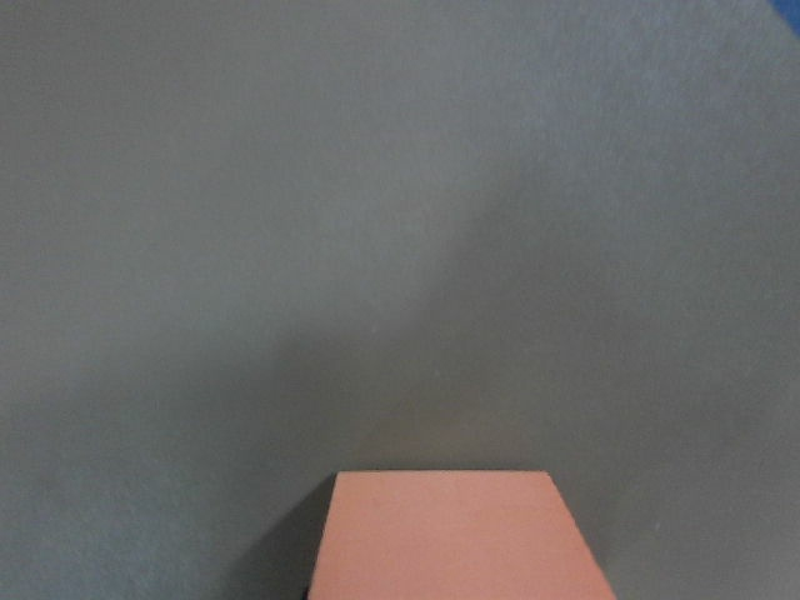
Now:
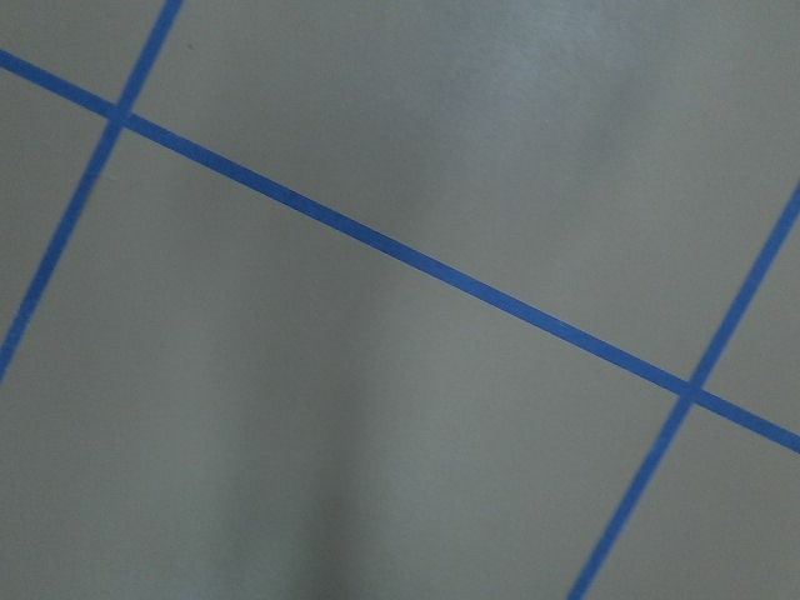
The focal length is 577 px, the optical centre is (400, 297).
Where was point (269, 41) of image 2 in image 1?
out of view
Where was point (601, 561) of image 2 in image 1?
out of view
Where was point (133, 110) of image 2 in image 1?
out of view
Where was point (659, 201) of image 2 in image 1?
out of view
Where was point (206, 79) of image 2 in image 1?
out of view
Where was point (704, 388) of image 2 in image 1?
out of view
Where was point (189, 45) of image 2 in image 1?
out of view
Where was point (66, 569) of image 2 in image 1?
out of view
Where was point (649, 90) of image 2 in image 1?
out of view
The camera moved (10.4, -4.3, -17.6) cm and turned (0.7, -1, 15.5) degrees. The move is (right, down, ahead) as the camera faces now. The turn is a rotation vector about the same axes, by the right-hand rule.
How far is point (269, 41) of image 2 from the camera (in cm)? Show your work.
Match in image 1: out of view, so can't triangulate
Estimated depth ≈ 34.7 cm
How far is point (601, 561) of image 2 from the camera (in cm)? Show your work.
Match in image 1: out of view, so can't triangulate
Estimated depth ≈ 37.4 cm
